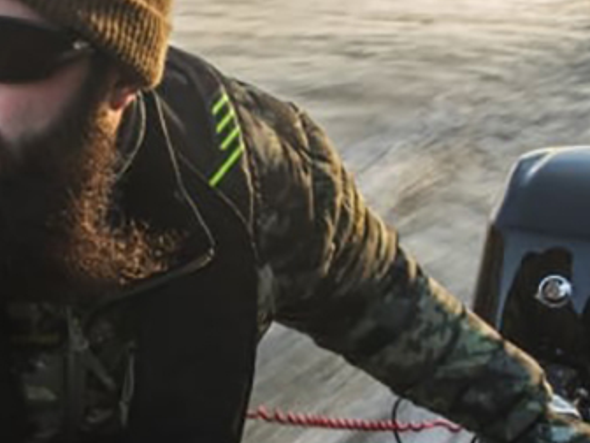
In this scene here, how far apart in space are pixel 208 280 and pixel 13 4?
0.45 m

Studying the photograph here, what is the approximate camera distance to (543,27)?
1849cm

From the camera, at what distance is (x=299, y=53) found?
17225 mm

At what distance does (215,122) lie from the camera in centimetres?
200

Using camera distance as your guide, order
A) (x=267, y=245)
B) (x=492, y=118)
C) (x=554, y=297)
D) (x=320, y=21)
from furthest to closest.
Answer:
(x=320, y=21), (x=492, y=118), (x=554, y=297), (x=267, y=245)

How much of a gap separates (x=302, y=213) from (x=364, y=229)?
0.56 ft

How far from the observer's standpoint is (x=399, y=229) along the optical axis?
808cm

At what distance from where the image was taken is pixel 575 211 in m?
3.34

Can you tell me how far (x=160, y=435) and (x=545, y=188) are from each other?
5.74ft

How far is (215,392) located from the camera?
1.91m

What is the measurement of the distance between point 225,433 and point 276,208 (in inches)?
13.0

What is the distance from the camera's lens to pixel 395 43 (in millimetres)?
17778

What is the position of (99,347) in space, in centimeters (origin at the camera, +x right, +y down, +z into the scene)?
(-25, 16, 185)

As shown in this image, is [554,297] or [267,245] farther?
[554,297]

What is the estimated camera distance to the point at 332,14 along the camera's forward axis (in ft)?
73.6

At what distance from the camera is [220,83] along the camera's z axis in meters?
2.07

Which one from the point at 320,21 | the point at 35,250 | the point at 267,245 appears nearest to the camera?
the point at 35,250

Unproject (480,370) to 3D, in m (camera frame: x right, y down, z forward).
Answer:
(0.30, 0.24, 2.34)

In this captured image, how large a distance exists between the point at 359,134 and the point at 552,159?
24.7 ft

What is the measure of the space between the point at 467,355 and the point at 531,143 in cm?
838

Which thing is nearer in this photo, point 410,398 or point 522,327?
point 410,398

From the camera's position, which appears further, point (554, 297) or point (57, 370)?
point (554, 297)

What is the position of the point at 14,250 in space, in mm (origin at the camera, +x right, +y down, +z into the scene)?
(-331, 34, 1698)
